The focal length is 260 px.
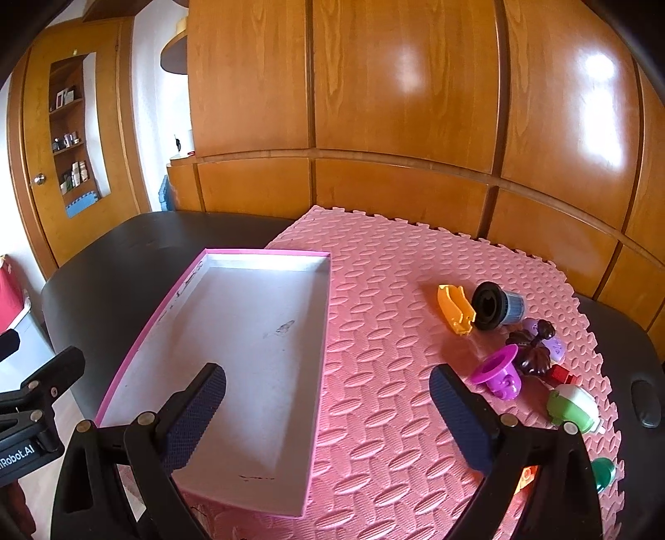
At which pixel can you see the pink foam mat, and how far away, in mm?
(382, 316), 293 mm

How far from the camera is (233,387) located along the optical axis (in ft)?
0.692

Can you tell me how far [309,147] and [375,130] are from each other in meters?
0.149

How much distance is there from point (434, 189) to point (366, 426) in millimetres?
447

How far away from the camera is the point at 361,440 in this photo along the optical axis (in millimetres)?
180

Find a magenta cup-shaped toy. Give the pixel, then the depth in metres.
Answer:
(499, 372), 0.177 metres

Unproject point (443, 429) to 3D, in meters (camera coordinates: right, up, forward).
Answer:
(0.101, -0.121, 0.183)

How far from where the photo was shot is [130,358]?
193 millimetres

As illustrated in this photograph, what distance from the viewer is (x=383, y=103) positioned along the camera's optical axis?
0.382 metres

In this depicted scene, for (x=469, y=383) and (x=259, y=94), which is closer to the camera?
(x=469, y=383)

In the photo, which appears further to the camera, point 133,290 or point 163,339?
point 133,290

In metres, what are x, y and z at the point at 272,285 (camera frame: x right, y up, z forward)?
(-0.071, 0.006, 0.326)

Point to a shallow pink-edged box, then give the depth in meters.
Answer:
(249, 332), 0.264 meters

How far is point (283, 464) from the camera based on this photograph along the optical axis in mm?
160

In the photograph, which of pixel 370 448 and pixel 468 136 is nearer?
pixel 370 448

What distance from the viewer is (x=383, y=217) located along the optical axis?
513 mm

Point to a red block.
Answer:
[561,374]

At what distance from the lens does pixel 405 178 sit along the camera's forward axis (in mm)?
460

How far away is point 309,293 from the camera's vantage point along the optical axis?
314 millimetres

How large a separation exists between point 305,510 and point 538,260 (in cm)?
58.2

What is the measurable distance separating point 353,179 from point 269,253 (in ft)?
0.914
